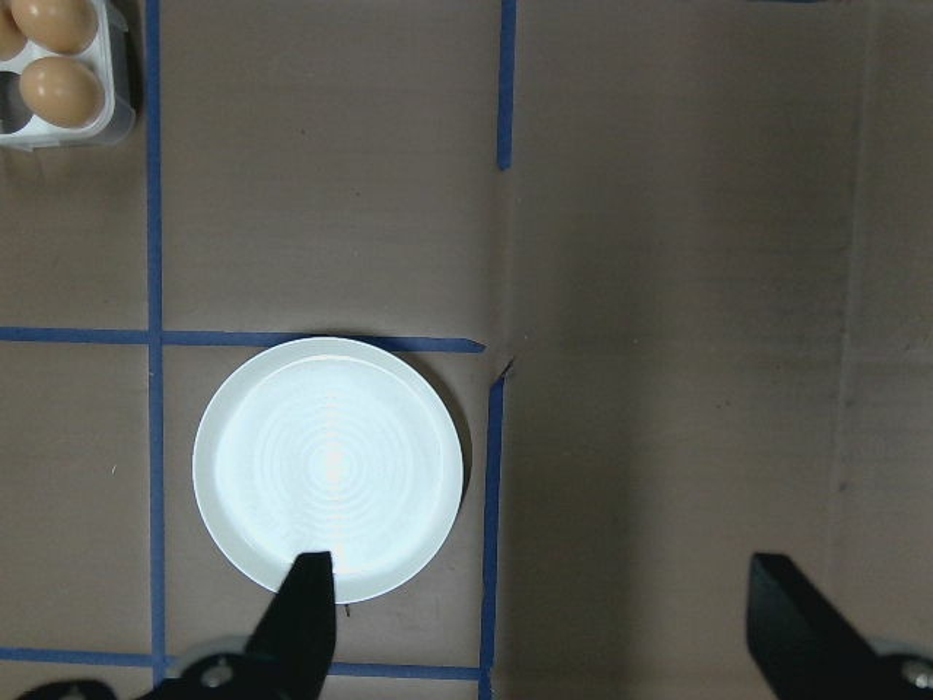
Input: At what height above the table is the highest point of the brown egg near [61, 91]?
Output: ~5.7 centimeters
